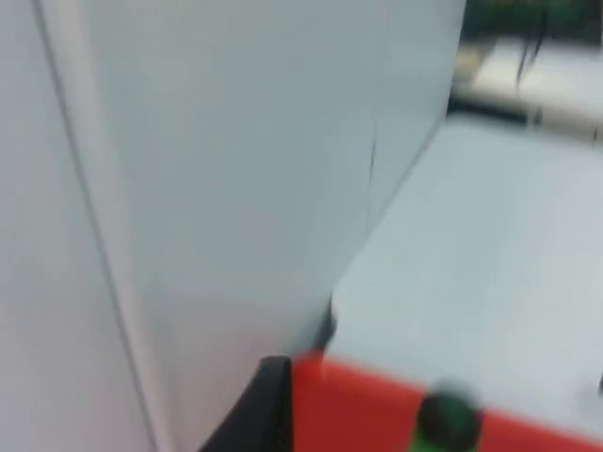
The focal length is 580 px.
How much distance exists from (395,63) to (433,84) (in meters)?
0.223

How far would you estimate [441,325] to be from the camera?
64.4cm

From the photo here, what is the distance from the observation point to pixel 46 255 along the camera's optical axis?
0.857ft

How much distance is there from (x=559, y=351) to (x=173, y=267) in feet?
1.471

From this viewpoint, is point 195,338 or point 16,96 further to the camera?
point 195,338

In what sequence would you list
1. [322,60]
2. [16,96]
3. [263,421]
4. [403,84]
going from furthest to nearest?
[403,84] > [322,60] > [16,96] > [263,421]

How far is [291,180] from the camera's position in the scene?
1.570ft

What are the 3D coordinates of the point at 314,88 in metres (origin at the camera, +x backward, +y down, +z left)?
(-0.467, -0.119, -0.007)

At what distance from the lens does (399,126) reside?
0.739 m

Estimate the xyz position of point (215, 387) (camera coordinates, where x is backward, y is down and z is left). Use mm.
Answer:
(-457, 119, 71)

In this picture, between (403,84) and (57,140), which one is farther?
(403,84)

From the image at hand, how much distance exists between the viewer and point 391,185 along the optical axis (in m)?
0.797

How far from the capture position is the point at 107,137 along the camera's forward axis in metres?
0.273

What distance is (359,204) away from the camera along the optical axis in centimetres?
67.7

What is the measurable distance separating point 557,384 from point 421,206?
0.312 meters

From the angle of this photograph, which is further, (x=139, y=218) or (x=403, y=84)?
(x=403, y=84)

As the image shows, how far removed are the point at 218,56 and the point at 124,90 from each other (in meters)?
0.077

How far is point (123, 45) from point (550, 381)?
518mm

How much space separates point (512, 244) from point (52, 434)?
0.611 m

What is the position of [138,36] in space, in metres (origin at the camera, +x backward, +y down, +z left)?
(-0.270, -0.093, 0.077)

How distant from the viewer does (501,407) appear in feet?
1.851

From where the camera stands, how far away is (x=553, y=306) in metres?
0.669

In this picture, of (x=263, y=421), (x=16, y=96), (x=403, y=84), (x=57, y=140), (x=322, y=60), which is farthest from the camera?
(x=403, y=84)
